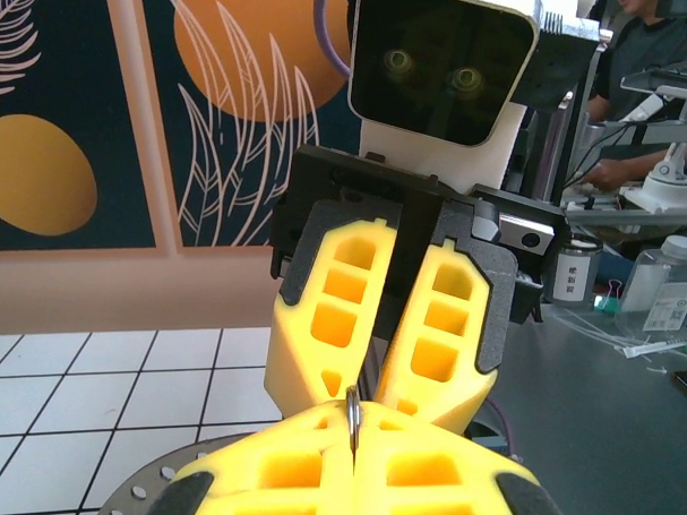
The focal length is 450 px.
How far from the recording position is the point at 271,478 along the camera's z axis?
0.236 feet

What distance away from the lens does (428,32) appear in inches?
4.33

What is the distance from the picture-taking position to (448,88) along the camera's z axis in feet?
0.398

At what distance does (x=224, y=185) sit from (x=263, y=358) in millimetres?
263

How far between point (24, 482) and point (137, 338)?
24.1 cm

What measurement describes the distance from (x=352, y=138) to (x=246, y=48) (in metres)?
0.186

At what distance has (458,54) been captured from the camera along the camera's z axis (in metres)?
0.112

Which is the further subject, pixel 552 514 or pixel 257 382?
pixel 257 382

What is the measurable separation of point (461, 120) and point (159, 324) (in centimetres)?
73.6

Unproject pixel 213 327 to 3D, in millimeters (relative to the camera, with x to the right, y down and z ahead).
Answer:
(-225, 122, 773)

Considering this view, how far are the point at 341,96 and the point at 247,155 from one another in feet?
0.521

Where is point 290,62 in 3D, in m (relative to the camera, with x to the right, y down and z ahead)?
(-0.071, -0.260, 0.599)

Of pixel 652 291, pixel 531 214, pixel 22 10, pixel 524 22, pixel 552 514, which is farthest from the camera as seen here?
pixel 652 291

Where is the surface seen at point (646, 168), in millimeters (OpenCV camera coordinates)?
(822, -242, 1204)

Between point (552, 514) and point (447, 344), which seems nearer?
point (552, 514)

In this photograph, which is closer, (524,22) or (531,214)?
(524,22)

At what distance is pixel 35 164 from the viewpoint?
0.637 m

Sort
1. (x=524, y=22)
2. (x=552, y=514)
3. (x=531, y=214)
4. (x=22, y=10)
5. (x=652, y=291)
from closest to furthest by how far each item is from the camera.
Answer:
(x=552, y=514)
(x=524, y=22)
(x=531, y=214)
(x=22, y=10)
(x=652, y=291)

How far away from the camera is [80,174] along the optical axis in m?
0.648

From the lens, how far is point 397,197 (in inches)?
5.82

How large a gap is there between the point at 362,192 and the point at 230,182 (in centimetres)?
55.7

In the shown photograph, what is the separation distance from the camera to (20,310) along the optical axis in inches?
28.62

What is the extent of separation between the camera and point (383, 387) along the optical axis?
0.107 m
